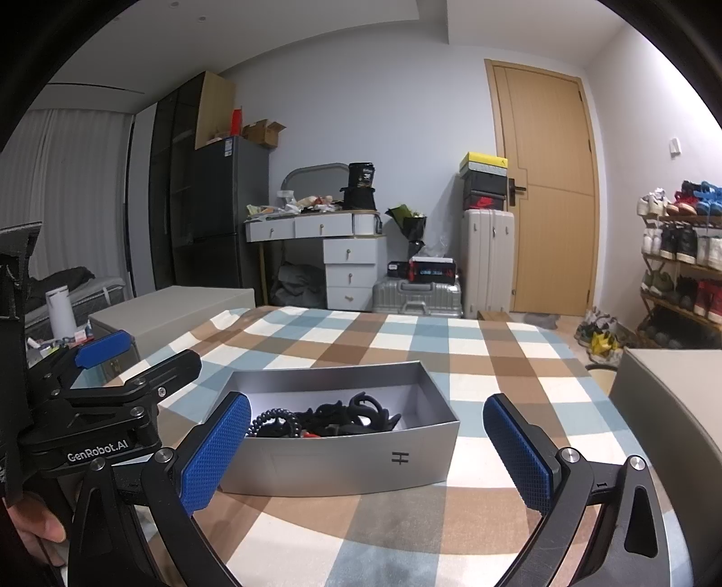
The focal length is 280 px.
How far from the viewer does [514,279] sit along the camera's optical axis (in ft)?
6.297

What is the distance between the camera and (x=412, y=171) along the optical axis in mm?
1849

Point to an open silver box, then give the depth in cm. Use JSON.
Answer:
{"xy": [343, 465], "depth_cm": 16.1}

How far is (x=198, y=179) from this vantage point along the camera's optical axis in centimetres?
173.7

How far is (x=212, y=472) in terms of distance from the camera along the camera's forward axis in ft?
0.220

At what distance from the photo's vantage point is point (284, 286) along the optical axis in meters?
1.966

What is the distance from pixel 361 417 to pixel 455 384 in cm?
15.4

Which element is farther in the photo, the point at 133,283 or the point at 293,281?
the point at 133,283

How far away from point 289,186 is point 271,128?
1.923ft

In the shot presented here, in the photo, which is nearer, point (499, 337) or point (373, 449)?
point (373, 449)

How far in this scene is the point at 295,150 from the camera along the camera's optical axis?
6.498 ft

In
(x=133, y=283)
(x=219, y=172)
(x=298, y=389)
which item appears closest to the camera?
(x=298, y=389)

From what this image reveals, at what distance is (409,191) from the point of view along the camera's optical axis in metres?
1.897

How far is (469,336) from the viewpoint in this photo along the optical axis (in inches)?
18.76

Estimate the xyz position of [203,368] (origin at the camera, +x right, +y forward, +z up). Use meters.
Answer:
(-0.250, 0.362, -0.082)

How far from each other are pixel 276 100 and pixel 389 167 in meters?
1.284

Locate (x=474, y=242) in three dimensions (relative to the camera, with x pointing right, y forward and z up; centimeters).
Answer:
(59.2, 143.8, 39.8)

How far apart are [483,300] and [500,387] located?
1.320 metres
